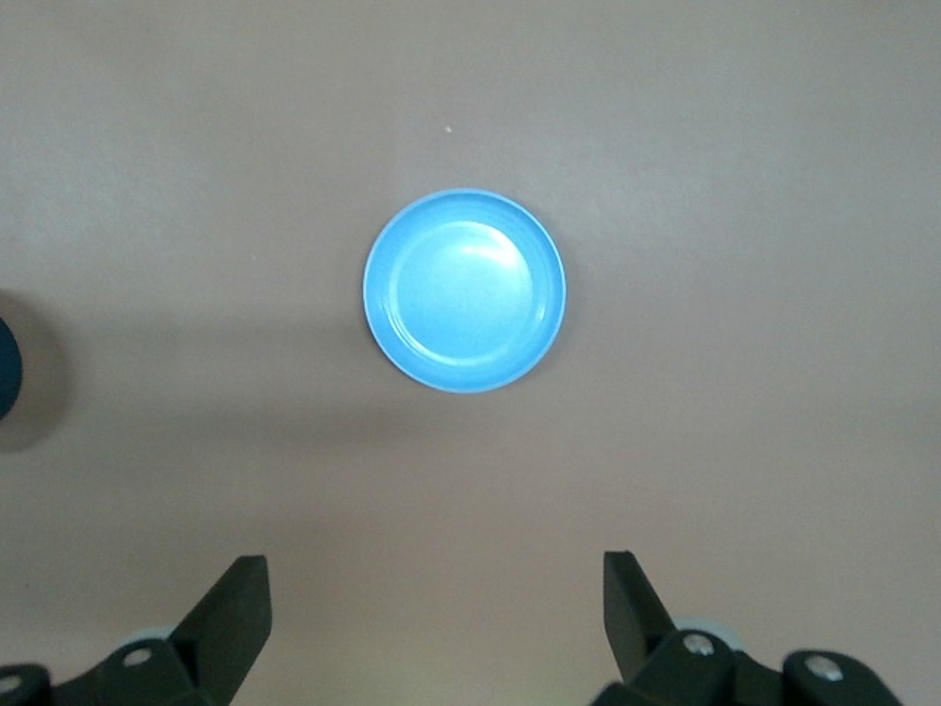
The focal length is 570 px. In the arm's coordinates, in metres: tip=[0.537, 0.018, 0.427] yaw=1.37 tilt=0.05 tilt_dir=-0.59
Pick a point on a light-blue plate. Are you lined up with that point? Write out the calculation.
Light-blue plate: at (465, 275)
Spot straight below the gripper: (467, 345)
Error right in the picture ≈ -0.002 m
Error up in the picture ≈ 0.070 m
Picture right, in the arm's axes = (cos(yaw), sin(yaw)) = (cos(1.37), sin(1.37)) = (0.199, 0.980)
Picture up, in the arm's axes = (-sin(yaw), cos(yaw)) = (-0.980, 0.199)
Move = error right * picture right + error up * picture up = -0.002 * (0.199, 0.980) + 0.070 * (-0.980, 0.199) = (-0.069, 0.012) m
New position = tip + move = (0.537, 0.018) + (-0.069, 0.012) = (0.468, 0.030) m
Length of the move = sqrt((-0.069)^2 + 0.012^2) = 0.070 m
Lined up (within 0.02 m)? 0.070 >= 0.02, so no
